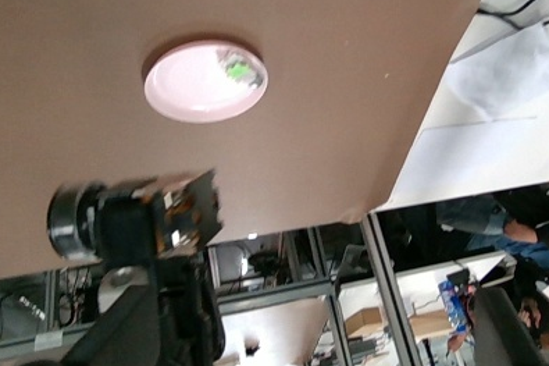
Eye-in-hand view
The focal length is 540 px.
Estimate the distance between the camera and the switch at <186, 208>.
A) 12.1 inches
B) 6.7 inches
A
How far left/right must the TCP travel to sit in line with the switch at <186, 208>?
A) right 3.3 inches
B) left 3.3 inches
B
